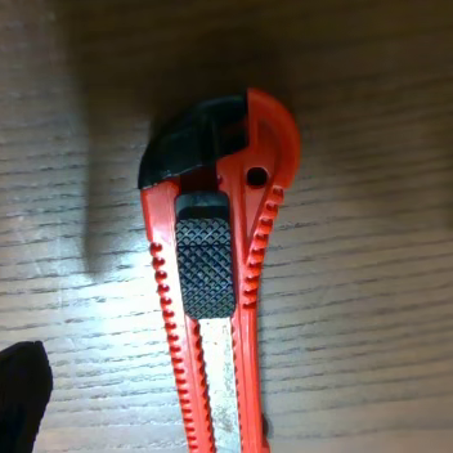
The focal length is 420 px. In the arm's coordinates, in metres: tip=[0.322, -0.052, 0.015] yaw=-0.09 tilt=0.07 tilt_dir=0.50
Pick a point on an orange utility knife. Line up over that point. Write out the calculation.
Orange utility knife: pixel (220, 158)
Where the gripper would land: (245, 321)
Gap right in the picture ~ -0.005 m
Gap up in the picture ~ 0.046 m
Picture right, in the arm's axes = (cos(yaw), sin(yaw)) = (cos(-0.09), sin(-0.09)) = (0.996, -0.090)
Picture up, in the arm's axes = (-sin(yaw), cos(yaw)) = (0.090, 0.996)
Move = gap right * picture right + gap up * picture up = -0.005 * (0.996, -0.090) + 0.046 * (0.090, 0.996) = (-0.001, 0.046) m
Target = tip + move = (0.322, -0.052) + (-0.001, 0.046) = (0.321, -0.006) m
Distance to move = sqrt((-0.001)**2 + 0.046**2) = 0.046 m
Lined up already (within 0.02 m)? 0.046 >= 0.02, so no
